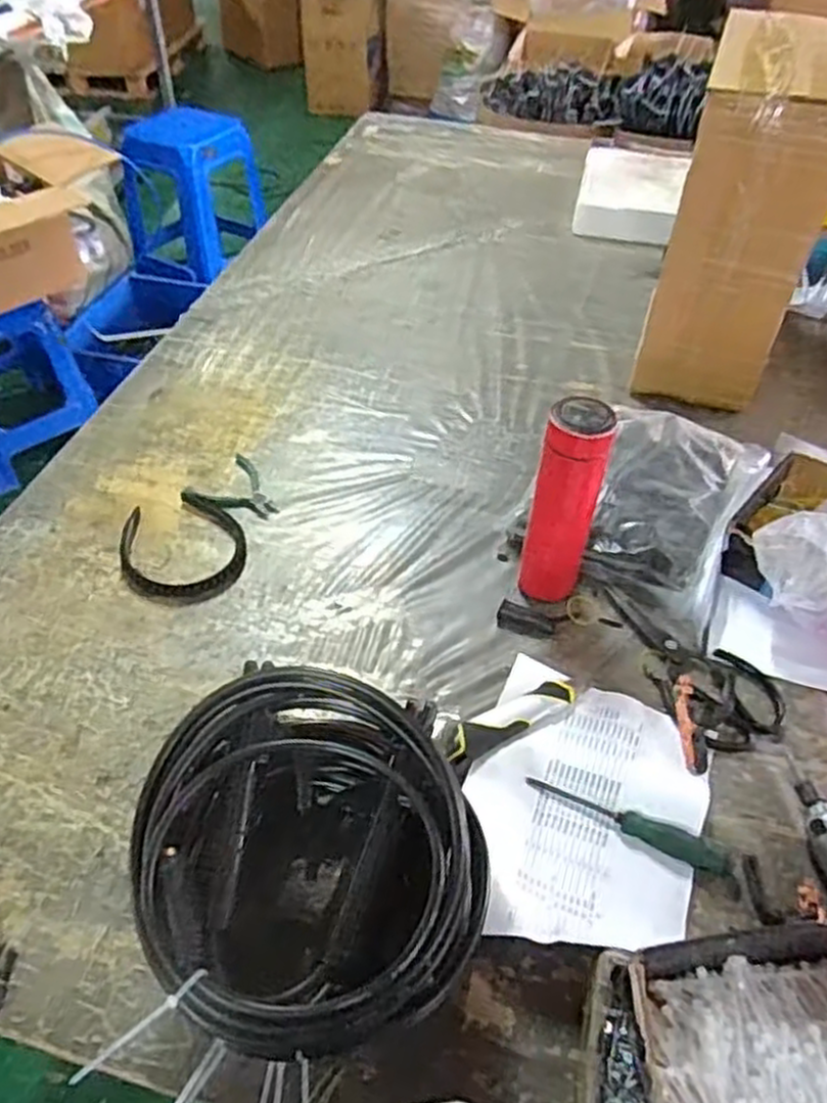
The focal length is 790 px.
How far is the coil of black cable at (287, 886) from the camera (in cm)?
55.4
